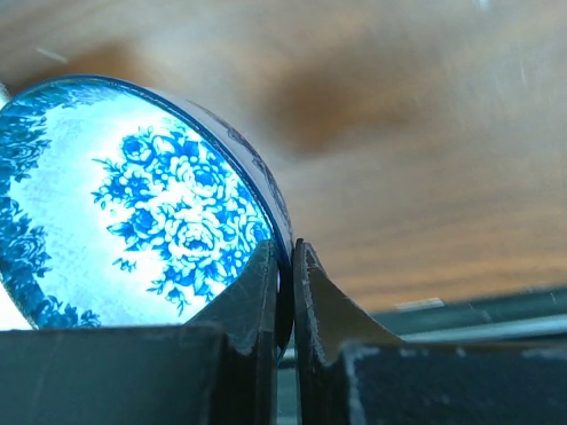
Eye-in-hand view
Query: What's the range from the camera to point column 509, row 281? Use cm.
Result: The camera is 27 cm from point column 509, row 281.
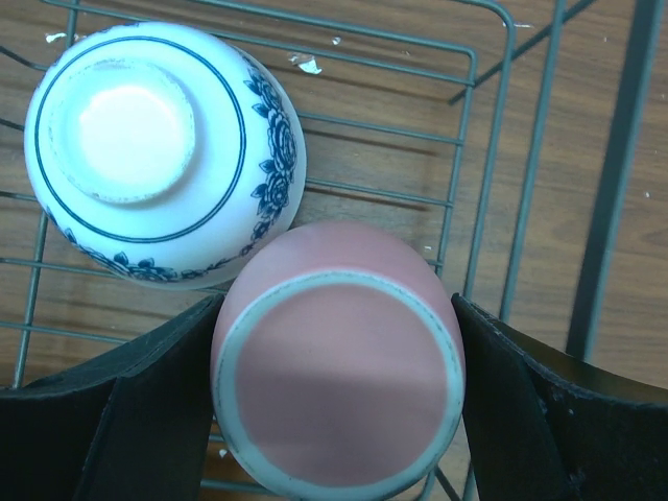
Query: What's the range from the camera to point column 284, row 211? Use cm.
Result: The camera is 17 cm from point column 284, row 211.
